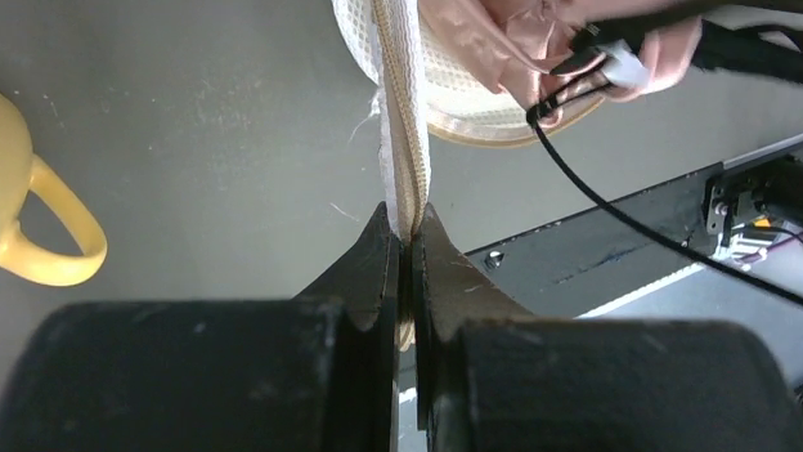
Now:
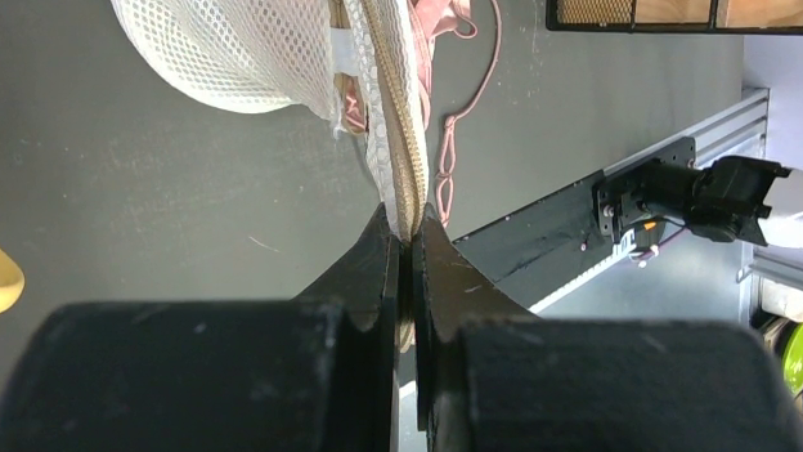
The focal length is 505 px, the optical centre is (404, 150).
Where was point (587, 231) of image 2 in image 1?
[692, 227]
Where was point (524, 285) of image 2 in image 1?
[612, 278]
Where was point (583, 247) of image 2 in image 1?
[684, 244]
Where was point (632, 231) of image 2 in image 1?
[741, 231]
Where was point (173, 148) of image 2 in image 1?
[260, 106]
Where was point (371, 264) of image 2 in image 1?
on the gripper
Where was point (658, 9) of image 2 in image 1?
out of view
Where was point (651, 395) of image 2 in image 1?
on the gripper
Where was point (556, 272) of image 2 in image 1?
[649, 267]
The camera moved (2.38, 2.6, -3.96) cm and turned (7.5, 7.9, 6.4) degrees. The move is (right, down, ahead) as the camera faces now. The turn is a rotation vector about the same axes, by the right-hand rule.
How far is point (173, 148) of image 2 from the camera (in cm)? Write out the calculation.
Match in image 1: (260, 106)
Lens distortion: small
Corrected for the turn = (260, 106) rotated by (-7.5, -7.9, -6.4) degrees = (181, 193)
Shift in y = 193 - 148 = 45 px
Pixels from centre = 193 - 150 = 43 px
Depth = (focal length × move down - pixels from centre × move ahead) / shift = (505 × 2.6 - 43 × (-3.96)) / 45 = (1313 - (-170.28)) / 45 = 1483.28 / 45 = 33.0 cm
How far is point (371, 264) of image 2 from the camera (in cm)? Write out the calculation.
Match in image 1: it moves with the camera, so can't triangulate
Estimated depth ≈ 9.5 cm
